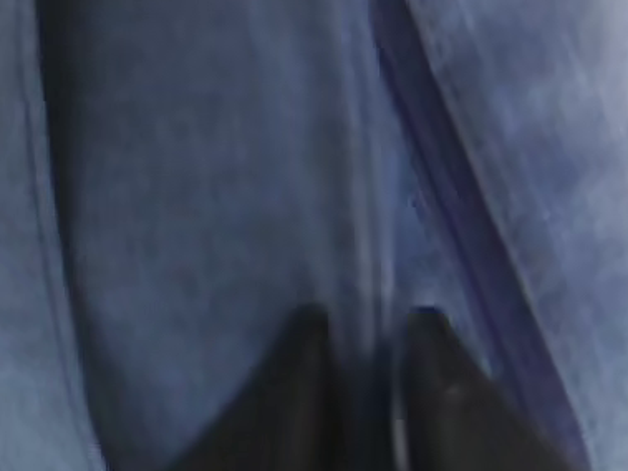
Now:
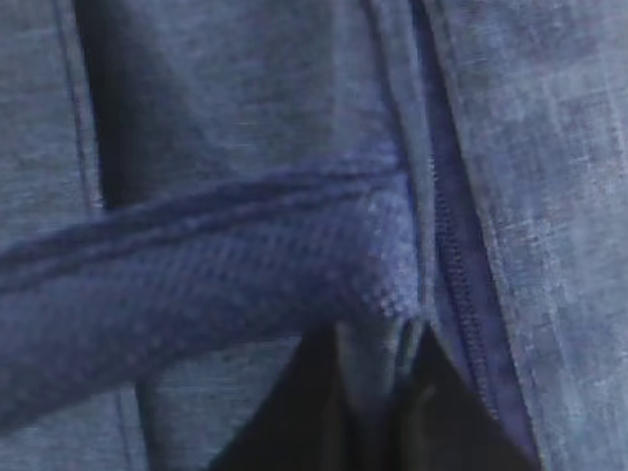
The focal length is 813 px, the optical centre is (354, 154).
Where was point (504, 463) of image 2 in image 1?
on the gripper
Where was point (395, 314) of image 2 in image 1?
moved
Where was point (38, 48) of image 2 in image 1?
out of view
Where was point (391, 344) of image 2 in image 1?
on the gripper
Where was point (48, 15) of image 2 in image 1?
out of view
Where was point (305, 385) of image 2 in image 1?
on the gripper
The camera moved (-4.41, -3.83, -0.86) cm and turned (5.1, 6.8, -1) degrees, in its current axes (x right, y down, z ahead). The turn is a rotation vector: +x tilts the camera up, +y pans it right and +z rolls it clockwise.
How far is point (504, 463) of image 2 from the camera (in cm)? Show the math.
In image 1: it moves with the camera, so can't triangulate
Depth by eye ≈ 7.8 cm
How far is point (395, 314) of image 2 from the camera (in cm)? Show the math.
In image 1: it moved, so can't triangulate
Depth by eye ≈ 10.5 cm
